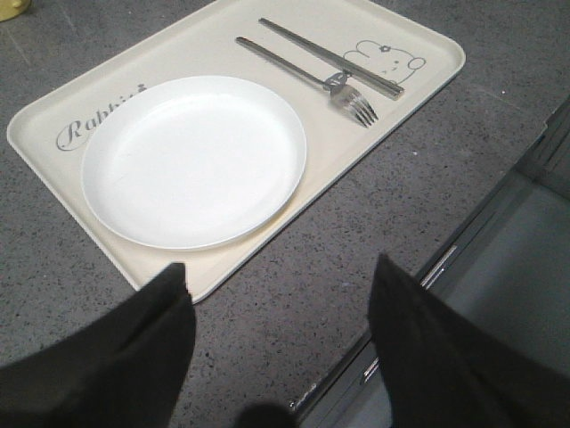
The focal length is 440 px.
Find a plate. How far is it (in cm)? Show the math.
Location: (197, 160)
Edge pixels: (83, 162), (305, 162)
Size in pixels = 305 - 83 = 222 px
Physical size ≈ 18.2 cm
Distance from the camera = focal length * physical size / size in pixels = 440 * 18.2 / 222 = 36.1 cm
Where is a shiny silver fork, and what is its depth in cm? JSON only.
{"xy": [347, 98], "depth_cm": 39.4}
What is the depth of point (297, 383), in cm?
27.4
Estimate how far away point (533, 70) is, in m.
0.42
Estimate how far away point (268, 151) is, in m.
0.38
